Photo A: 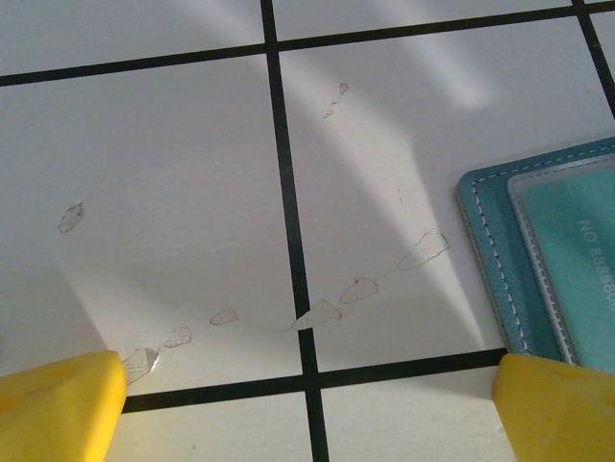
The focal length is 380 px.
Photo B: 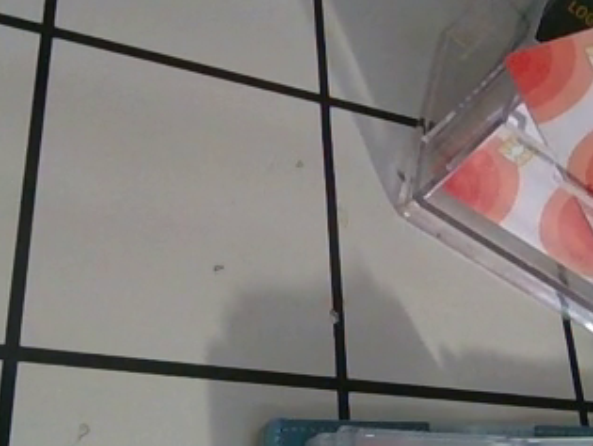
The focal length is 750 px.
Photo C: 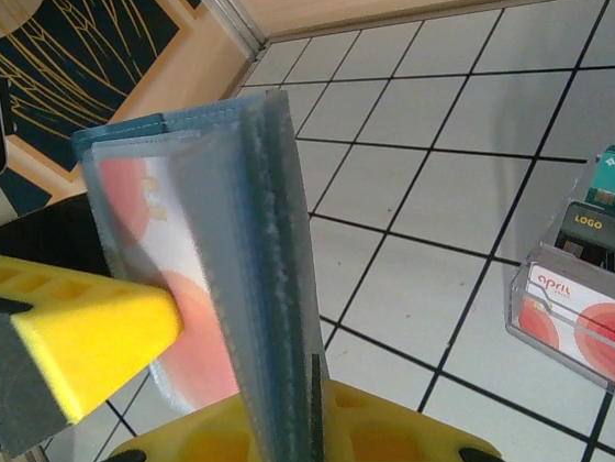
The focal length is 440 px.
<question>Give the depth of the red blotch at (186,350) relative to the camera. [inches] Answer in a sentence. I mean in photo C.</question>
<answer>The red blotch at (186,350) lies at roughly 5.1 inches from the camera.</answer>
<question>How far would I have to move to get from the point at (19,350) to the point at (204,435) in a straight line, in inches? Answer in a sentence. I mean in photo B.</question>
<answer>The straight-line distance between the point at (19,350) and the point at (204,435) is 2.2 inches.</answer>
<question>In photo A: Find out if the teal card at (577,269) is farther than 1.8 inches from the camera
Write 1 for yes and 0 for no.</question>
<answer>1</answer>
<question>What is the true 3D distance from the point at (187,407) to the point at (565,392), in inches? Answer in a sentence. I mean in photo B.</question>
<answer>The actual distance between the point at (187,407) and the point at (565,392) is close to 5.7 inches.</answer>
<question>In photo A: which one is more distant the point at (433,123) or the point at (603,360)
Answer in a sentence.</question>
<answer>Of the point at (433,123) and the point at (603,360), the one farther from the camera is the point at (433,123).</answer>
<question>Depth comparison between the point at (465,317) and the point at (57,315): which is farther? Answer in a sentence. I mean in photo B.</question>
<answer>Of the point at (465,317) and the point at (57,315), the one with the larger depth is the point at (465,317).</answer>
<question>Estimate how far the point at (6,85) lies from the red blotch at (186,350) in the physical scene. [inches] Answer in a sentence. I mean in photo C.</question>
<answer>The distance of the red blotch at (186,350) from the point at (6,85) is about 4.8 inches.</answer>
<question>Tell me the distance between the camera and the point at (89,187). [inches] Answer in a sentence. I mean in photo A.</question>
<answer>By my estimate, the point at (89,187) is 4.3 inches from the camera.</answer>
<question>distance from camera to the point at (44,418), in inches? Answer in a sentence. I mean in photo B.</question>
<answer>The distance between the lens and the point at (44,418) is 7.2 inches.</answer>
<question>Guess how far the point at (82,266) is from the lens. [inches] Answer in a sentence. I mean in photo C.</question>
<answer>The point at (82,266) lies at roughly 7.2 inches from the camera.</answer>
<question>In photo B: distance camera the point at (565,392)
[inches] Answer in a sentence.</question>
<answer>By my estimate, the point at (565,392) is 10.9 inches from the camera.</answer>
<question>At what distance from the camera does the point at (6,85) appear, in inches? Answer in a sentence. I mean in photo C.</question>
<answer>The point at (6,85) appears at a camera distance of 6.3 inches.</answer>
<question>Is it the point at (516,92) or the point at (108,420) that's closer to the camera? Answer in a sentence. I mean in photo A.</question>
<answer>Comparing the point at (516,92) and the point at (108,420), the smaller distance from the camera belongs to the point at (108,420).</answer>
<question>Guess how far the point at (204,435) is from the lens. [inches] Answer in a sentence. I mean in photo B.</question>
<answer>The range from the camera to the point at (204,435) is 8.0 inches.</answer>
